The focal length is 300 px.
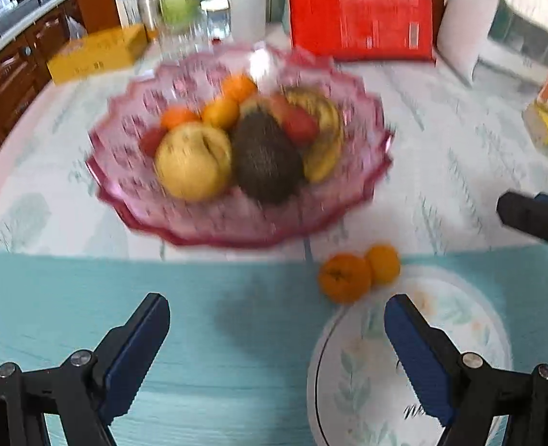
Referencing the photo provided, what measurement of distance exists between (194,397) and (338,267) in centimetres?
14.6

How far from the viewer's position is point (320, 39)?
377 millimetres

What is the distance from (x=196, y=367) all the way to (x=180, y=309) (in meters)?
0.049

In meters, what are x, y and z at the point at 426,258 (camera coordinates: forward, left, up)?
(0.254, -0.144, -0.034)

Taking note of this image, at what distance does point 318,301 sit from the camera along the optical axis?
23.2 cm

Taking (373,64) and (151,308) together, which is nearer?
(151,308)

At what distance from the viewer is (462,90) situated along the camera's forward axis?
1.401ft

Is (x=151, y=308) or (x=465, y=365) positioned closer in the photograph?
(x=465, y=365)

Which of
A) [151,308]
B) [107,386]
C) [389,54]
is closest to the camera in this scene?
[107,386]

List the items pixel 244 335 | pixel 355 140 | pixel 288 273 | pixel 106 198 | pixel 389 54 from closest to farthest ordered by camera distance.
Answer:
pixel 106 198 < pixel 244 335 < pixel 288 273 < pixel 355 140 < pixel 389 54

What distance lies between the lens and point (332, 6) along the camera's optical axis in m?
0.342

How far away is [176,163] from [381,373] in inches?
9.05

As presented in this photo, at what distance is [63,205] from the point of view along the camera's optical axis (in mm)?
269

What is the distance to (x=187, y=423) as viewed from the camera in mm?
177

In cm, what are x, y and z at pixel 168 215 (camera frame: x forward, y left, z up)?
(21.6, 8.0, 0.6)

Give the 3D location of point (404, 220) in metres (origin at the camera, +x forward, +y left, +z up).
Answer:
(0.275, -0.129, 0.002)

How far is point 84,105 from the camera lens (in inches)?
14.35

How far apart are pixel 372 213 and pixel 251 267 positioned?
0.418 ft

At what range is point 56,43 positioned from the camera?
106.5 cm

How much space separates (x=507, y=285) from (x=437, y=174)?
0.153 meters

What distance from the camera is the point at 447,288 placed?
9.37 inches

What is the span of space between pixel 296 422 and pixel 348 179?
0.635 ft

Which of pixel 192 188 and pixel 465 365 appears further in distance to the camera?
pixel 192 188
